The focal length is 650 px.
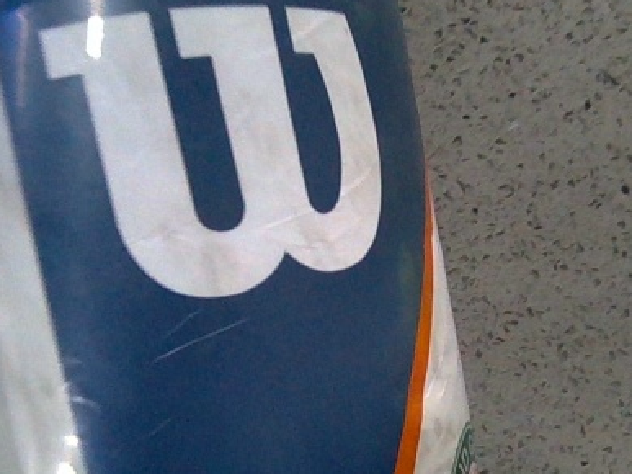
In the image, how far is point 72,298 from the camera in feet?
0.200

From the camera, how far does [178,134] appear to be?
0.212 feet

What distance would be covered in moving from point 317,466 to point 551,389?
11.2 centimetres

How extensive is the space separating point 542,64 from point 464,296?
2.44 inches

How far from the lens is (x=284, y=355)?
0.215 feet

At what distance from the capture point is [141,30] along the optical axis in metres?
0.064

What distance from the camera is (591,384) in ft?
0.536

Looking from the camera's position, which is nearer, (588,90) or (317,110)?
(317,110)

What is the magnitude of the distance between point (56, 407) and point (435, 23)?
5.06 inches

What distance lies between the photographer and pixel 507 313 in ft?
0.516

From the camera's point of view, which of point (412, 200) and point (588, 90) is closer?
point (412, 200)

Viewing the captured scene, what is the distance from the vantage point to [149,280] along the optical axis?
62mm

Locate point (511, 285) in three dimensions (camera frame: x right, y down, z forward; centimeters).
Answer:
(4.8, 1.2, 15.8)

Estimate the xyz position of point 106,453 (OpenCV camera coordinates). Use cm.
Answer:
(-1.9, 2.0, 6.0)

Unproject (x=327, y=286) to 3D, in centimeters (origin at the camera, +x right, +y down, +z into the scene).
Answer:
(0.1, 0.5, 6.9)

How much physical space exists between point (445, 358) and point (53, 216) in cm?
4.7

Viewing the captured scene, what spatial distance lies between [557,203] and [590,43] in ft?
0.142

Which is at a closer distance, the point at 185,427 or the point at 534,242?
the point at 185,427

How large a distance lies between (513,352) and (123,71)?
12.3cm

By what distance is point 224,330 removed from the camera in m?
0.064

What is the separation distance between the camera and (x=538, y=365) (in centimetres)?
15.9
